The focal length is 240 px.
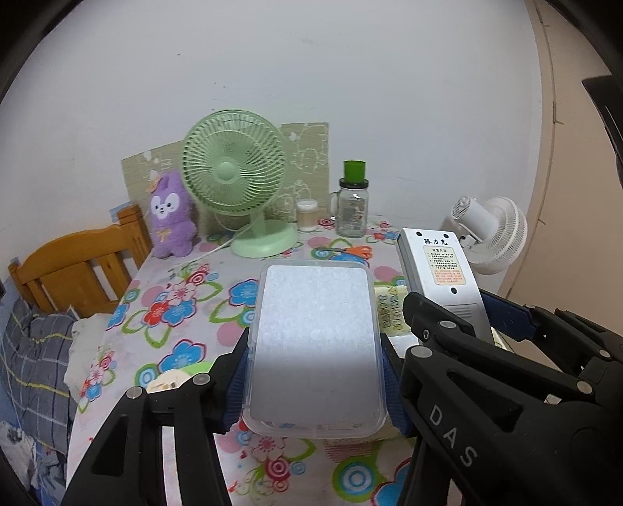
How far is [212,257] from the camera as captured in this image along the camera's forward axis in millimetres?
542

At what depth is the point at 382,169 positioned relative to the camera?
65.4 centimetres

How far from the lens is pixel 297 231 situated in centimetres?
61.1

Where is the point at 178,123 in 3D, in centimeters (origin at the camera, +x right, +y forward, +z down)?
(-35.0, 46.0, -38.3)

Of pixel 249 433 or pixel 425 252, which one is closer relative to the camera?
pixel 425 252

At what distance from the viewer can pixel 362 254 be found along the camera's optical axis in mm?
527

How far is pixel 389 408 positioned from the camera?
7.4 centimetres

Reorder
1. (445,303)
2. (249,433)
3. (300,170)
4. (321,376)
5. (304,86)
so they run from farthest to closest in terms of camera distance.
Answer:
(300,170), (304,86), (249,433), (445,303), (321,376)

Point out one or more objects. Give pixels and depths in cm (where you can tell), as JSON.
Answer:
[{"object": "green fan", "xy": [237, 183], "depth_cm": 39.2}, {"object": "green-capped bottle", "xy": [352, 202], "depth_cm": 54.4}, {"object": "clear box", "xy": [316, 346]}, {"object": "table", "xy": [187, 280], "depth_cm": 46.8}, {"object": "small jar", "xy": [307, 215], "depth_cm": 60.5}, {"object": "purple plush", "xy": [171, 218], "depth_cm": 50.6}]

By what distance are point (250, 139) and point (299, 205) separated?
10.24 inches

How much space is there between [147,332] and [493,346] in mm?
463

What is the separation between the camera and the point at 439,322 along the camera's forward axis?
0.086 meters

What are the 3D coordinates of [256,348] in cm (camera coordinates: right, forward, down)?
(-2.4, 9.4, 3.2)

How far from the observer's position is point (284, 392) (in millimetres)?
85

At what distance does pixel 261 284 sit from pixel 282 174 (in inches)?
13.99

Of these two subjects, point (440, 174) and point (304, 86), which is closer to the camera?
point (304, 86)

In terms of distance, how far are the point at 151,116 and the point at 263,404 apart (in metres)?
0.703

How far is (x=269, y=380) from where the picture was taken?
87 mm
